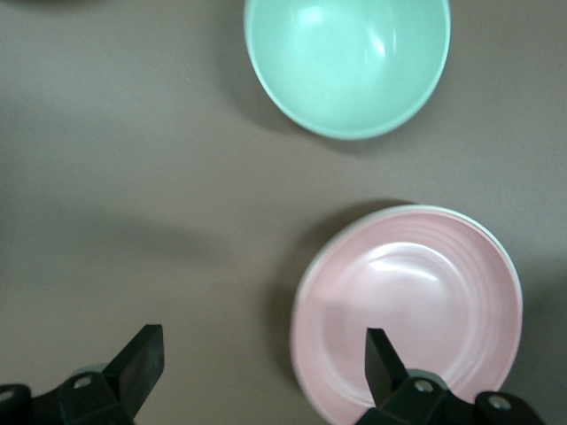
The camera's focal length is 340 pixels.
Locate the pale pink plate with one point. -> <416, 319>
Point to a green bowl. -> <347, 62>
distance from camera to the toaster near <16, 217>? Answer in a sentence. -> I can't see the toaster here.
Find the depth of the spot at pixel <508, 68>. Answer in a sentence. -> I'd estimate 11.3 inches.
Depth to the spot at pixel <311, 49>, please. Tell me briefly. -> Estimated at 10.2 inches.
